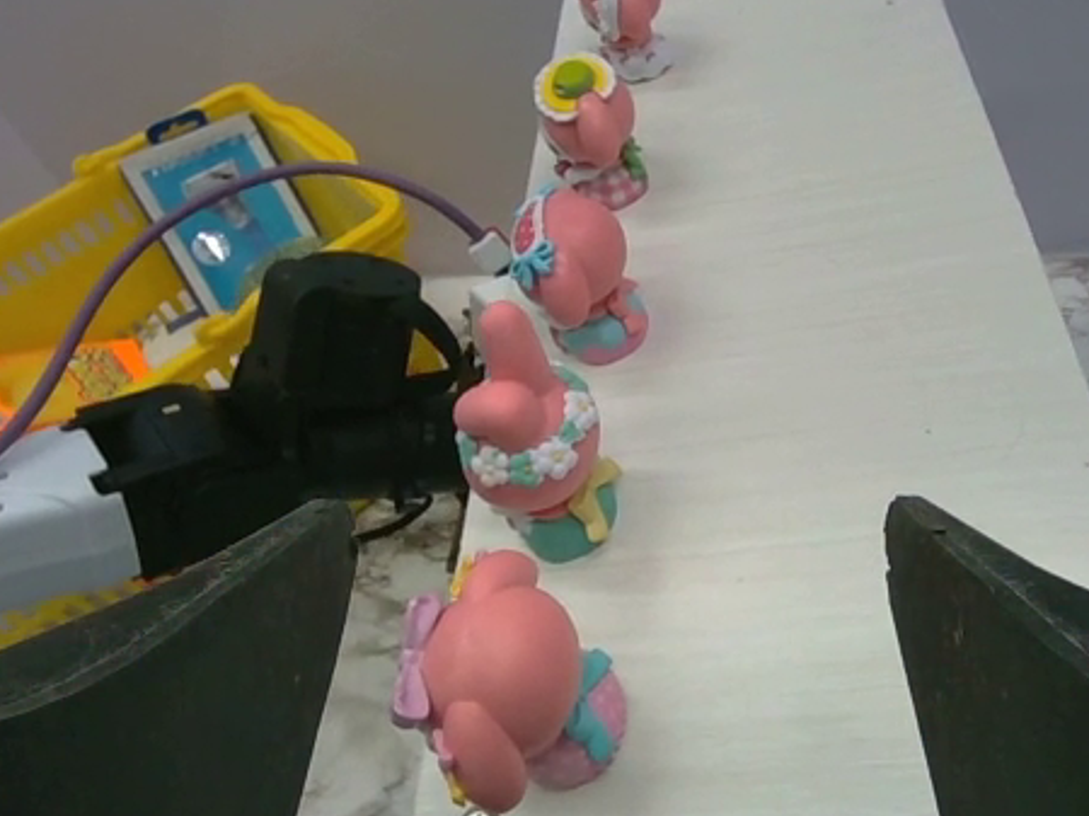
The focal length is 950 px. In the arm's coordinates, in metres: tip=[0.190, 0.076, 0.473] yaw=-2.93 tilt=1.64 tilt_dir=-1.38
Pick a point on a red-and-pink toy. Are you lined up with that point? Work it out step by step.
Red-and-pink toy: at (567, 240)
Spot straight below the gripper: (730, 801)
Error right in the picture ~ -0.034 m
Error up in the picture ~ 0.163 m
Picture right, in the arm's axes = (cos(yaw), sin(yaw)) = (cos(-2.93), sin(-2.93)) = (-0.978, -0.210)
Picture up, in the arm's axes = (-sin(yaw), cos(yaw)) = (0.210, -0.978)
Move = error right * picture right + error up * picture up = -0.034 * (-0.978, -0.210) + 0.163 * (0.210, -0.978) = (0.067, -0.152) m
Target = tip + move = (0.190, 0.076) + (0.067, -0.152) = (0.257, -0.076) m
Distance to move = sqrt(0.067**2 + (-0.152)**2) = 0.166 m
Lined up (within 0.02 m)? 0.166 >= 0.02, so no
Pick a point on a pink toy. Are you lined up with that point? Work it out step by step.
Pink toy: at (514, 705)
Spot straight below the gripper: (730, 801)
Error right in the picture ~ -0.040 m
Error up in the picture ~ 0.006 m
Picture right, in the arm's axes = (cos(yaw), sin(yaw)) = (cos(-2.93), sin(-2.93)) = (-0.978, -0.210)
Picture up, in the arm's axes = (-sin(yaw), cos(yaw)) = (0.210, -0.978)
Move = error right * picture right + error up * picture up = -0.040 * (-0.978, -0.210) + 0.006 * (0.210, -0.978) = (0.040, 0.003) m
Target = tip + move = (0.190, 0.076) + (0.040, 0.003) = (0.230, 0.079) m
Distance to move = sqrt(0.040**2 + 0.003**2) = 0.040 m
Lined up (within 0.02 m)? 0.040 >= 0.02, so no
